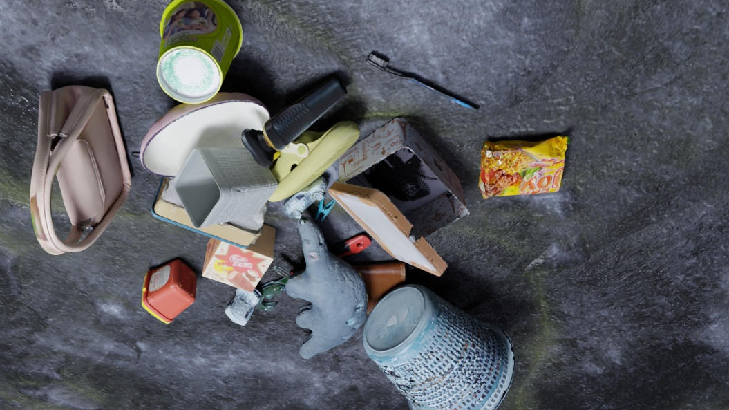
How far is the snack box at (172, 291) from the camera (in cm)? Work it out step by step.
Endpoints: (169, 261), (169, 323)
Physical size ≈ 11.1 cm
Apparent size = 323 - 261 = 62 px
Focal length ≈ 630 px
Distance from the camera = focal length × physical size / apparent size = 630 × 11.1 / 62 = 112.8 cm
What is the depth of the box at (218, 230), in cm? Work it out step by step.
Endpoints: (156, 194), (260, 234)
Physical size ≈ 17.5 cm
Apparent size = √((260 - 156)² + (234 - 194)²) = 111 px
Distance from the camera = focal length × physical size / apparent size = 630 × 17.5 / 111 = 99.3 cm
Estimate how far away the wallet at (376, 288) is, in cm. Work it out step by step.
Endpoints: (369, 263), (369, 313)
Physical size ≈ 9.0 cm
Apparent size = 313 - 263 = 50 px
Distance from the camera = focal length × physical size / apparent size = 630 × 9.0 / 50 = 113.4 cm
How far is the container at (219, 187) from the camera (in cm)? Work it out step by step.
Endpoints: (173, 184), (277, 184)
Physical size ≈ 15.1 cm
Apparent size = 277 - 173 = 104 px
Distance from the camera = focal length × physical size / apparent size = 630 × 15.1 / 104 = 91.5 cm
